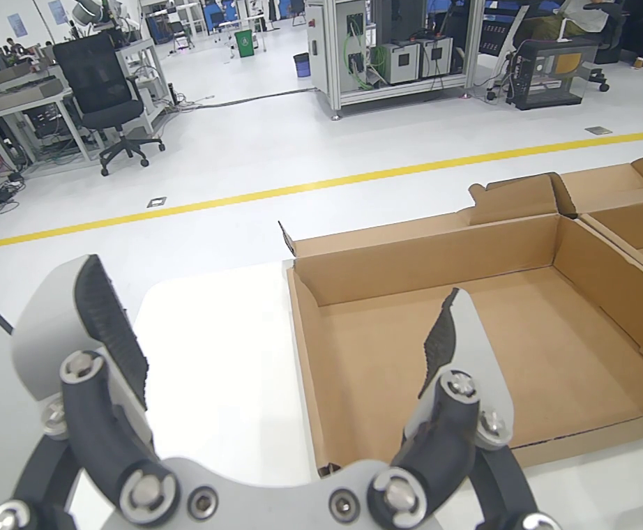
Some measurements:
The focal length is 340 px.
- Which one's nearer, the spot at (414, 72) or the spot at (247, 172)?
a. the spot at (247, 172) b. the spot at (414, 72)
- a
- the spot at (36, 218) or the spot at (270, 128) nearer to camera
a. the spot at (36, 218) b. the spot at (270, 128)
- a
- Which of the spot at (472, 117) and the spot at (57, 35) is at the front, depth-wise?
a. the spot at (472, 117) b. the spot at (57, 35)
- a
